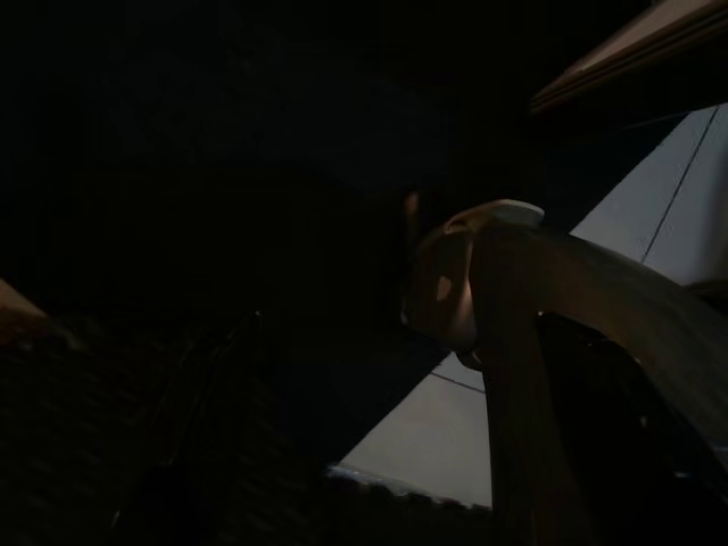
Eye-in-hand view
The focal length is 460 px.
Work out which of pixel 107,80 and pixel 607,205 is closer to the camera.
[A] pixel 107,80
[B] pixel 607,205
[A]
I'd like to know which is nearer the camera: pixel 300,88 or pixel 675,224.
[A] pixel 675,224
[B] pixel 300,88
[B]
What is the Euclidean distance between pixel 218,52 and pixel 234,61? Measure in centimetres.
2.1 cm
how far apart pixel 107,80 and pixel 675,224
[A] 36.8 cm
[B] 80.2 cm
[B]
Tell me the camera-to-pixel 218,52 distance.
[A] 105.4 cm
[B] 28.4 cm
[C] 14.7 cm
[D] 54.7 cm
[D]
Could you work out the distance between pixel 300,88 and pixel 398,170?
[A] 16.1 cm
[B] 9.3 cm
[A]
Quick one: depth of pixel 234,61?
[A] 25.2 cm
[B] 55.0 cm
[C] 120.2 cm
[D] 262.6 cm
[B]
